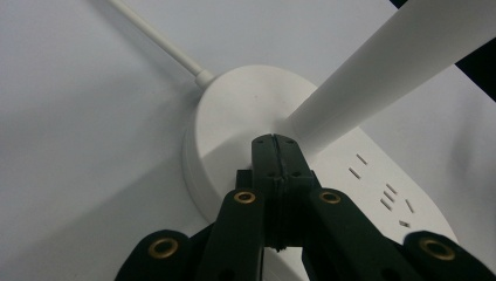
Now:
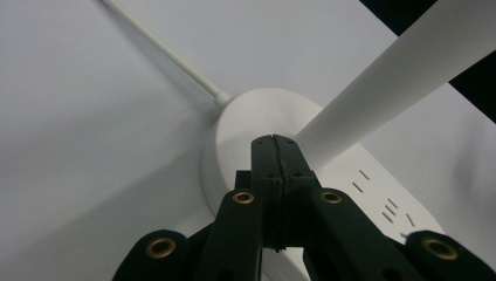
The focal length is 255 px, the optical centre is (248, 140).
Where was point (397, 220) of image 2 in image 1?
[395, 207]
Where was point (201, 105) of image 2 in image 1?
[183, 87]
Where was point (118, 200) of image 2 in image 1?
[87, 196]
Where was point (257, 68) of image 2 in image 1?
[246, 45]
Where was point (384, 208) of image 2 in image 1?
[382, 195]
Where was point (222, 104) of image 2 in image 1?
[204, 84]
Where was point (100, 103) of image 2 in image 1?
[63, 85]
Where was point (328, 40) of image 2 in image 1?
[322, 14]
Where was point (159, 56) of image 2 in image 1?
[134, 31]
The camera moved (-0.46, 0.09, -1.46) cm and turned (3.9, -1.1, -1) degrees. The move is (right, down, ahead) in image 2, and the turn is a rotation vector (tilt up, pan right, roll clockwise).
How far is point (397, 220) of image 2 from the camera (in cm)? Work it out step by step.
Same point in image 1: (395, 207)
Lens distortion: small
Corrected for the turn = (395, 207) rotated by (-3.9, 1.1, 1) degrees = (403, 230)
Parallax in y = 230 - 220 = 10 px
Pixels from centre = 230 - 140 = 90 px
Depth = (focal length × move down - pixels from centre × move ahead) / parallax = (255 × 0.09 - 90 × (-1.46)) / 10 = (22.95 - (-131.4)) / 10 = 154.35 / 10 = 15.4 cm
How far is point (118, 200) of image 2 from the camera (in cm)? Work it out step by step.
Same point in image 1: (87, 196)
Lens distortion: small
Corrected for the turn = (87, 196) rotated by (-3.9, 1.1, 1) degrees = (90, 211)
Parallax in x = 90 - 118 = -28 px
Pixels from centre = 90 - 248 = -158 px
Depth = (focal length × move right - pixels from centre × move ahead) / parallax = (255 × (-0.46) - (-158) × (-1.46)) / (-28) = (-117.3 - 230.68) / (-28) = -347.98 / (-28) = 12.4 cm
